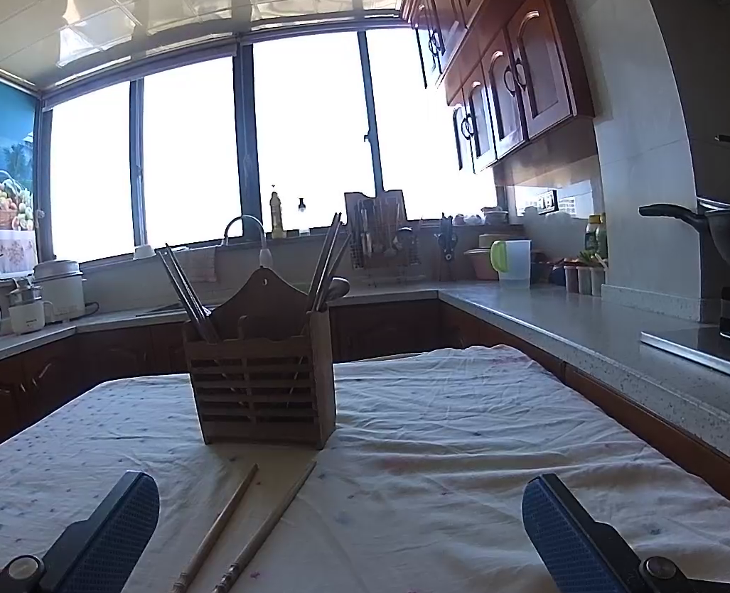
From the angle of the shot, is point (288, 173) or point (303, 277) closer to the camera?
point (303, 277)

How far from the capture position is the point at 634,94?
0.728 metres

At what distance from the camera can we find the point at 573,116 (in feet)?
3.065

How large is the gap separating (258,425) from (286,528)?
0.546 ft

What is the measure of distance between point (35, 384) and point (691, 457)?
67.00 inches

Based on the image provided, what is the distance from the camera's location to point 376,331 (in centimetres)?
152.6

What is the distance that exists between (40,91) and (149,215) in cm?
124.8

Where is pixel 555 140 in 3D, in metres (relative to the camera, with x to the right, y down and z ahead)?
(0.576, -0.482, 1.182)

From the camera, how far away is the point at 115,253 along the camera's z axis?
219.7cm

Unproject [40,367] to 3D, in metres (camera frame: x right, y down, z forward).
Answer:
(-1.153, 0.220, 1.235)

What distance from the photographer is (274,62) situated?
216.3 cm

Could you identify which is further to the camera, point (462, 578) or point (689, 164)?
point (689, 164)

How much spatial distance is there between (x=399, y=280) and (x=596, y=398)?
145.1 centimetres

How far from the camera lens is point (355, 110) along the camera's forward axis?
7.217ft

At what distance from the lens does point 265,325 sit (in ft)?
1.506

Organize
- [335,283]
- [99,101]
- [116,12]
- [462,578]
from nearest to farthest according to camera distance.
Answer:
[462,578]
[335,283]
[116,12]
[99,101]

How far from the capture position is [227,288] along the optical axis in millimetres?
2021

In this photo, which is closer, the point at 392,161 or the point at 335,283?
the point at 335,283

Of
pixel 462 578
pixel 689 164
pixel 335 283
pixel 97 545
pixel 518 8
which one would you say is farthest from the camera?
pixel 518 8

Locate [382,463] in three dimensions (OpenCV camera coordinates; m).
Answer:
(0.017, 0.150, 0.376)

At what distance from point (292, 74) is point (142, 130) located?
0.907 m

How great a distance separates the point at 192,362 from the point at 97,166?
7.734ft

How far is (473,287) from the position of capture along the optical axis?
156.9cm
